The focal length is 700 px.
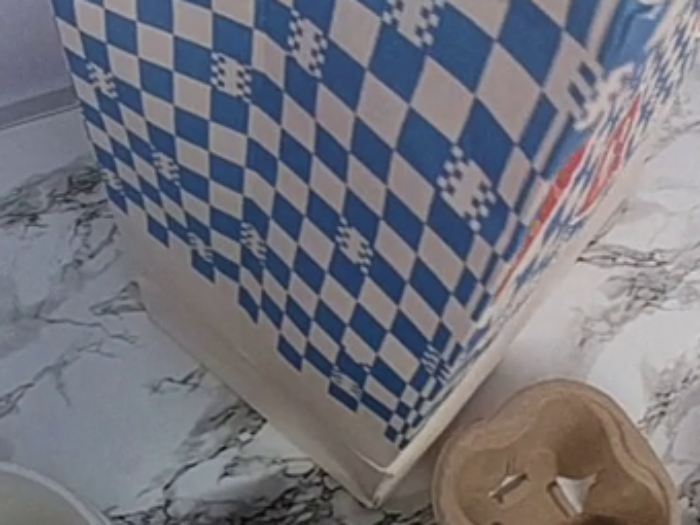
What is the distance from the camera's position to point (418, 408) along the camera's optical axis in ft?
0.628

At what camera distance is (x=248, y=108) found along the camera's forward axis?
16.6 centimetres

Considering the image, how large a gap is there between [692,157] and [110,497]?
1.422 feet

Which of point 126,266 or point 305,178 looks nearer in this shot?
point 305,178

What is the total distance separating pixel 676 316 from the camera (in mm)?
382

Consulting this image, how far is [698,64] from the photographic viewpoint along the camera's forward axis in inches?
20.38

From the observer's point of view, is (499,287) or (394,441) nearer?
(499,287)

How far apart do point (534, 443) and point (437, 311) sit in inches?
7.28

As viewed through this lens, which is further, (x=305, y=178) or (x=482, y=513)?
(x=482, y=513)

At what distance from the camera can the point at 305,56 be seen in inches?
5.46

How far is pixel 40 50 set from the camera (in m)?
0.424

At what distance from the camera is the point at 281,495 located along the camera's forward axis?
1.013 feet

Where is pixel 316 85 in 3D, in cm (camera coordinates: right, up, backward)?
(-0.7, 3.7, -14.2)

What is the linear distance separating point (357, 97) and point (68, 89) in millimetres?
368

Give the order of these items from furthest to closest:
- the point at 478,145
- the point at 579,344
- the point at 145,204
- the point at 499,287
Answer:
1. the point at 579,344
2. the point at 145,204
3. the point at 499,287
4. the point at 478,145

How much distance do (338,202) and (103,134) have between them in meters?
0.103

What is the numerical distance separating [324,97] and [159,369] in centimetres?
23.1

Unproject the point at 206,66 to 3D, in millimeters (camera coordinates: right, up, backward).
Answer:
(-34, 48, -163)

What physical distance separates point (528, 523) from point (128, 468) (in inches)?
7.64

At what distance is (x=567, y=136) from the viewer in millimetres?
98

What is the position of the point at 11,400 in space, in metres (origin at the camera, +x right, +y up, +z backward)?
(-0.173, -0.067, -0.321)

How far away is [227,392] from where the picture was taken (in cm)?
33.4

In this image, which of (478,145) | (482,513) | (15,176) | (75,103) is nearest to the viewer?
(478,145)
